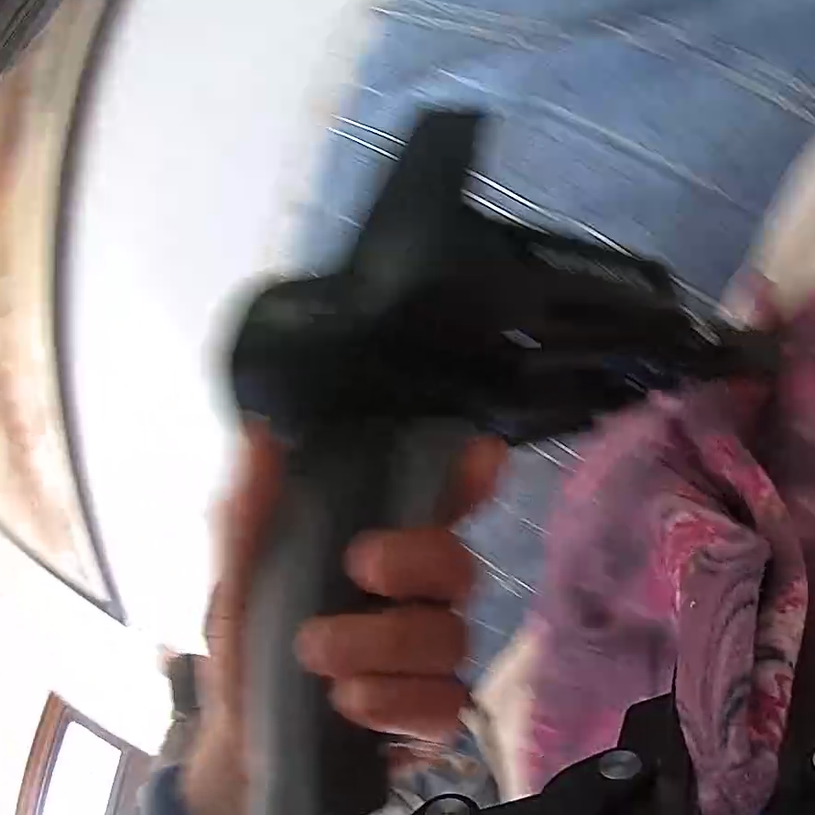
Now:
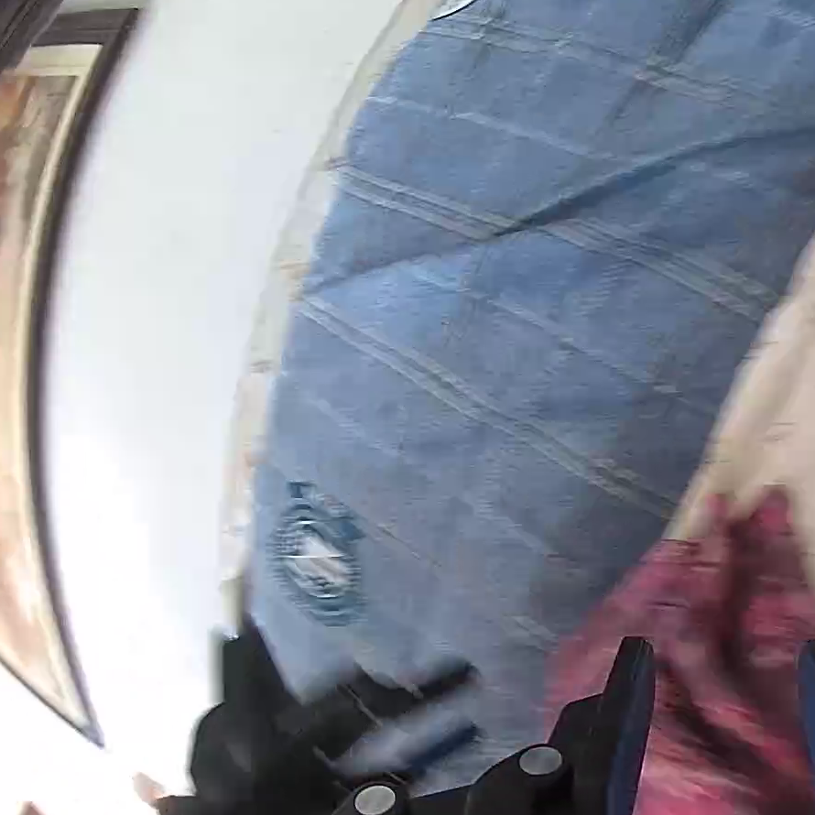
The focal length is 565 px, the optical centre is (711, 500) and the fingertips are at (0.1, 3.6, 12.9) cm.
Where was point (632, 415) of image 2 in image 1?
[681, 213]
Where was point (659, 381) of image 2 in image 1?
[712, 181]
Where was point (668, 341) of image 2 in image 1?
[723, 143]
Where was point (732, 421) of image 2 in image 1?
[785, 211]
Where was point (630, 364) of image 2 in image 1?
[682, 164]
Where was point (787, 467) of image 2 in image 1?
out of view
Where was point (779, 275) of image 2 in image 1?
out of view
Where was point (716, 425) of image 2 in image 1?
[768, 214]
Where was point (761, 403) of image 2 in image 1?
out of view
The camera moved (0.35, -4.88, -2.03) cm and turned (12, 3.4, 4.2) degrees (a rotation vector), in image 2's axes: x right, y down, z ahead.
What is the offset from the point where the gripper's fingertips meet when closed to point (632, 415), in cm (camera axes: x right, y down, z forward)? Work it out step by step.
Same point in image 1: (681, 213)
Lens distortion: too large to triangulate
Estimated depth ≈ 36.7 cm
Right of the camera = (x − centre x) × depth / focal length = (632 − 711) × 36.7 / 565 = -5.1 cm
Down from the camera = (y − centre y) × depth / focal length = (415 − 500) × 36.7 / 565 = -5.5 cm
From the fingertips = (right, down, depth) − fingertips = (-5.1, -5.5, 36.7) − (0.1, 3.6, 12.9) = (-5.2, -9.1, 23.8) cm
Between the fingers? no
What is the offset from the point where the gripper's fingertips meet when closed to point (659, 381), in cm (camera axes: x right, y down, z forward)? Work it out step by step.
Same point in image 1: (712, 181)
Lens distortion: too large to triangulate
Estimated depth ≈ 35.7 cm
Right of the camera ≈ -3.3 cm
Down from the camera ≈ -7.7 cm
From the fingertips = (right, down, depth) − fingertips = (-3.3, -7.7, 35.7) − (0.1, 3.6, 12.9) = (-3.4, -11.3, 22.8) cm
Between the fingers? no
